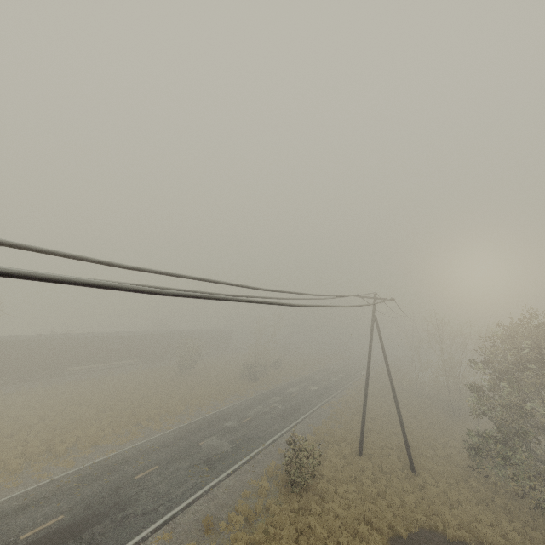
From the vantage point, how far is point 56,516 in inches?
491

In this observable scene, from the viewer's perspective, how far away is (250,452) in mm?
19500

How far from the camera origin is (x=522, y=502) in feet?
53.3

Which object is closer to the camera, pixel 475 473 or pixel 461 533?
pixel 461 533

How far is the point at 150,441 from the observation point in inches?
787

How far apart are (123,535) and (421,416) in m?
28.3

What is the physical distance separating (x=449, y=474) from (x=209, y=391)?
79.7 feet

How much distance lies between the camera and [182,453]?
60.7 ft

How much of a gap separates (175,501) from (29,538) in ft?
19.2

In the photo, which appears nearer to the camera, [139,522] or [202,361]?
[139,522]

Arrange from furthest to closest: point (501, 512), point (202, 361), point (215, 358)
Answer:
point (215, 358) > point (202, 361) > point (501, 512)

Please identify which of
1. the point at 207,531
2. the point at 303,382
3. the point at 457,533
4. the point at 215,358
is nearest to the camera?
the point at 207,531

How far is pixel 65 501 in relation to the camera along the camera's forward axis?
13.5 metres

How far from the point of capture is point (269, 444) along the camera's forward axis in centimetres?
2098

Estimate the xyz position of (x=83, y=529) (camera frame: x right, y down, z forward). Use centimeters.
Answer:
(-829, 1123, 1192)

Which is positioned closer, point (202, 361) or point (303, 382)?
point (303, 382)

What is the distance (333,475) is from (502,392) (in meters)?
11.7

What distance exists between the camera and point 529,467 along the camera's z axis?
13984mm

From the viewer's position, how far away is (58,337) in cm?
3219
